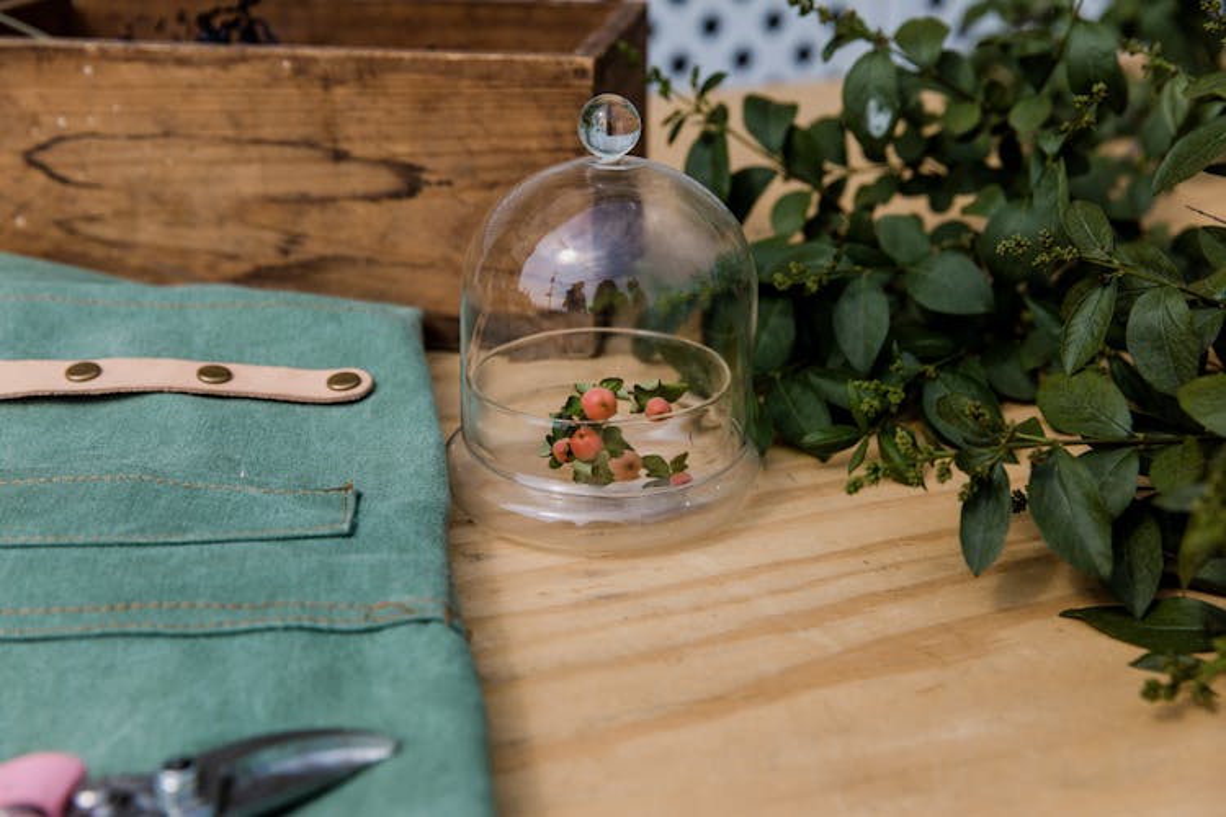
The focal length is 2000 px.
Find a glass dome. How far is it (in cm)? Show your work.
Pixel: (605, 353)
Edge pixels: (592, 553), (621, 98)
Apparent span = sqrt((621 - 592)^2 + (553 - 98)^2) = 456 px
True span ≈ 15.5 cm
Depth = focal length * true span / apparent span = 2000 * 15.5 / 456 = 68.0 cm
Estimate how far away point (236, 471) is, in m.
0.635
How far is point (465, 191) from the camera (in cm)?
76.9
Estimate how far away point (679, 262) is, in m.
0.690
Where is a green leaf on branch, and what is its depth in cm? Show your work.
Pixel: (1071, 513)
Edge pixels: (1048, 459), (1104, 579)
Apparent span = sqrt((1104 - 1048)^2 + (579 - 459)^2) = 132 px
True span ≈ 3.8 cm
Depth = focal length * true span / apparent span = 2000 * 3.8 / 132 = 57.6 cm
